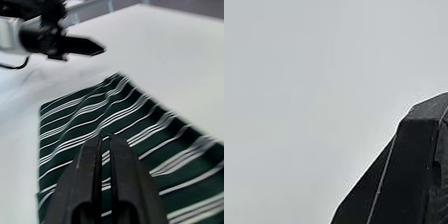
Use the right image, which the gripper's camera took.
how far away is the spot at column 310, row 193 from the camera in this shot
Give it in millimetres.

148

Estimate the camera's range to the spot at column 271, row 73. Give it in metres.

0.176

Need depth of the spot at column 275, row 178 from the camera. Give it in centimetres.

14.9

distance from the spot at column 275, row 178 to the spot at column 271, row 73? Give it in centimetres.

5.1

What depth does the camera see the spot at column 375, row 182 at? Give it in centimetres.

6.6

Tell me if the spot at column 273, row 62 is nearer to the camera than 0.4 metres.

Yes

